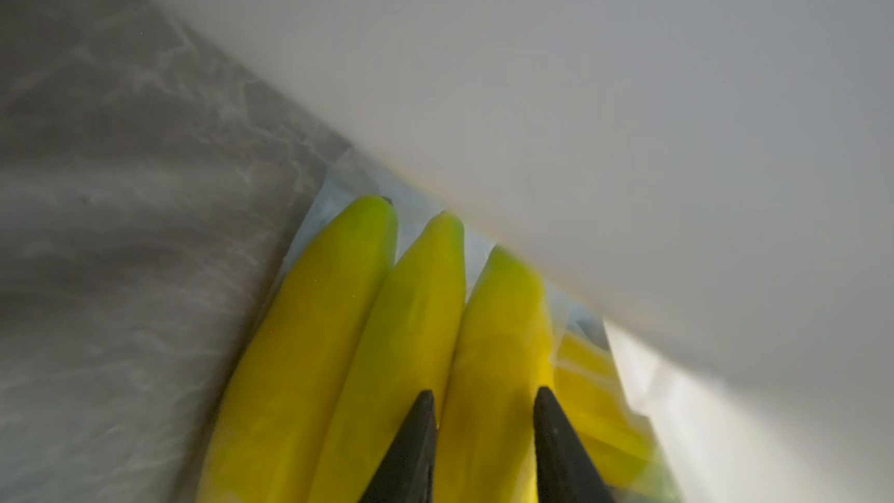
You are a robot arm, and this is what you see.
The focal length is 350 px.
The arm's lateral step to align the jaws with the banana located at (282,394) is 57 mm to the left.
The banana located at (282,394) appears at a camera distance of 97 mm.
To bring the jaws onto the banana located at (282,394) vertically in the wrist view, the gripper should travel 2 mm up.
